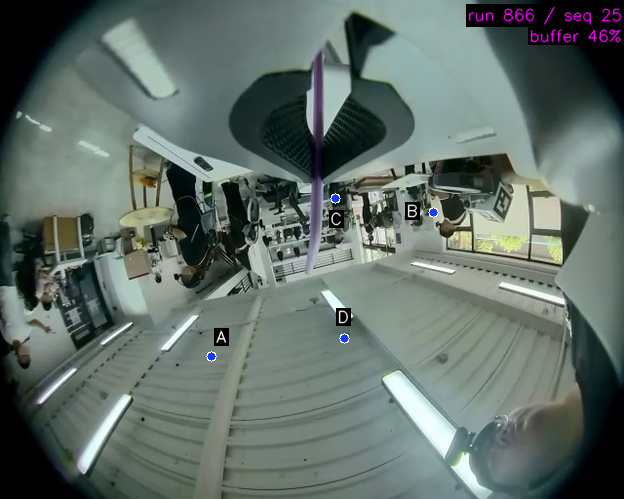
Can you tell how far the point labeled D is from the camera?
2.04 meters

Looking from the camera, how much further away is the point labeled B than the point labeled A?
1.94 meters

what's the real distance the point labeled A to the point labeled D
2.27 meters

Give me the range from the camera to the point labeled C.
3.89 meters

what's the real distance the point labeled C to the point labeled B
3.17 meters

